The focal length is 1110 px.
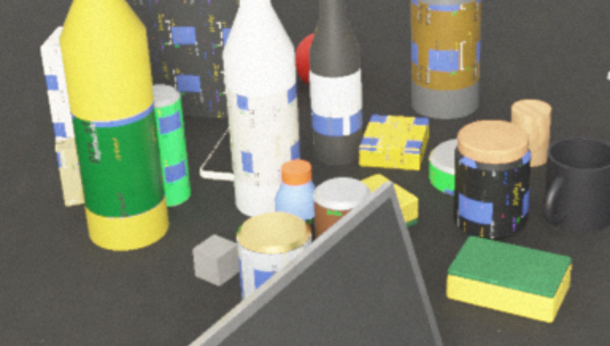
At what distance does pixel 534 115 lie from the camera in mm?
1280

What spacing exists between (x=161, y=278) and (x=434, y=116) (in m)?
0.462

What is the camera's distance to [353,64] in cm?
127.6

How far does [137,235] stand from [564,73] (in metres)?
0.668

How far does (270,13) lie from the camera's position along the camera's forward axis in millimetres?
1146

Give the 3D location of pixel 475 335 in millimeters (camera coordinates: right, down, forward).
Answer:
(158, 151, 1038)

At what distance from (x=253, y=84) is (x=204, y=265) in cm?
19.4

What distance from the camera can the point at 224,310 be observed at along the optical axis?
3.575ft

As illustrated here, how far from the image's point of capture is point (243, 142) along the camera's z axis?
119.5 centimetres

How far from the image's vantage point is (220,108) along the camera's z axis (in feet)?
4.757

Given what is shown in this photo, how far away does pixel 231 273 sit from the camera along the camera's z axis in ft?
3.727

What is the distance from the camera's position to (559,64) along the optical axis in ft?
5.105

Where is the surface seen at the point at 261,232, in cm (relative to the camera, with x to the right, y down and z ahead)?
(-3.9, 5.2, 98.2)

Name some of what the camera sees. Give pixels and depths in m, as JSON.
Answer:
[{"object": "mug", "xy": [580, 189], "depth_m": 1.156}, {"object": "box", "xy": [394, 142], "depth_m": 1.320}, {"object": "bottle", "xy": [113, 113], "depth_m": 1.112}]

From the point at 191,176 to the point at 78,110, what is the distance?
23.4 centimetres
